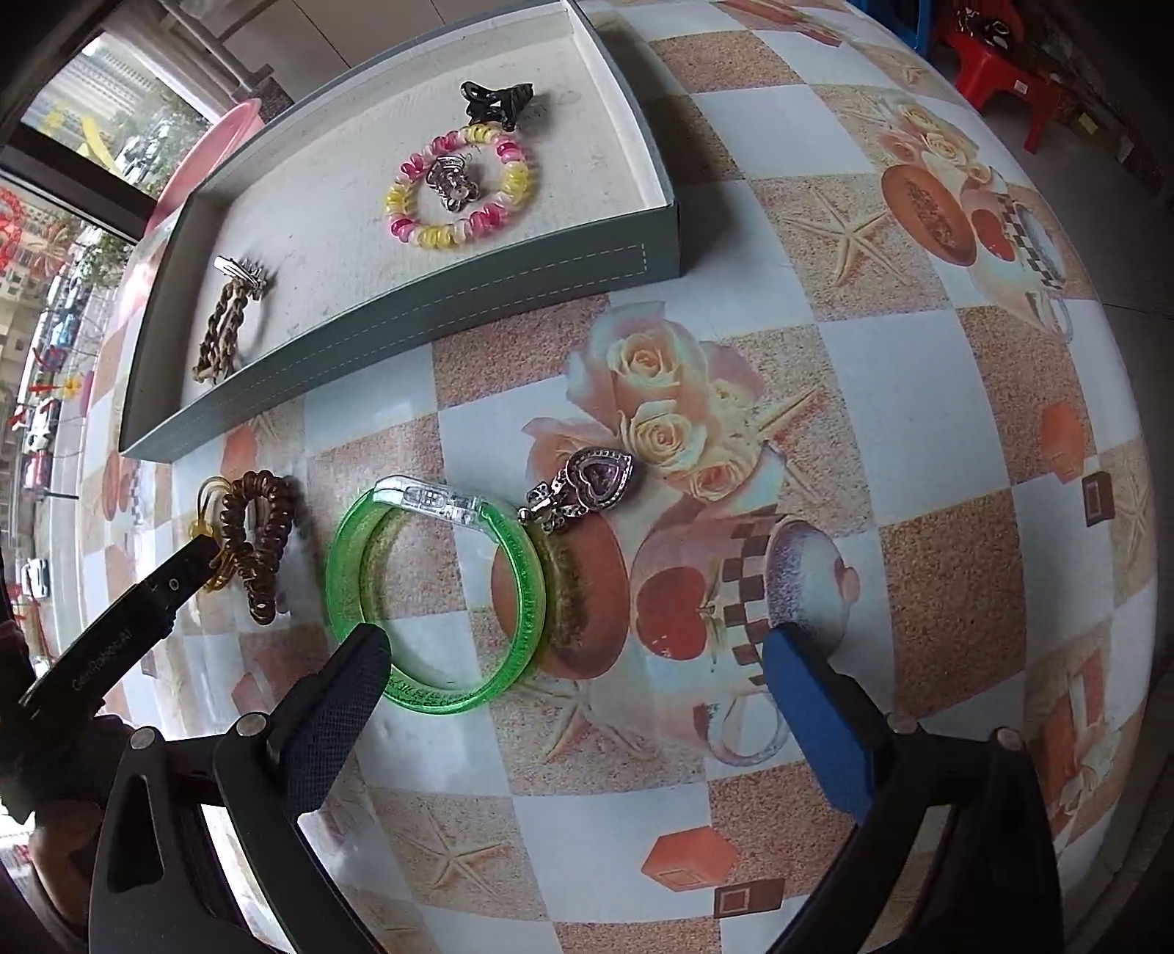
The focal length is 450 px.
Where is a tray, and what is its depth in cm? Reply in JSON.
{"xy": [295, 203], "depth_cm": 17.8}
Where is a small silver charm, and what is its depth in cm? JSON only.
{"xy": [593, 478], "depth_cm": 12.7}
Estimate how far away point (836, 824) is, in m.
0.103
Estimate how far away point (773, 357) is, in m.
0.123
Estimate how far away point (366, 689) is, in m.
0.092
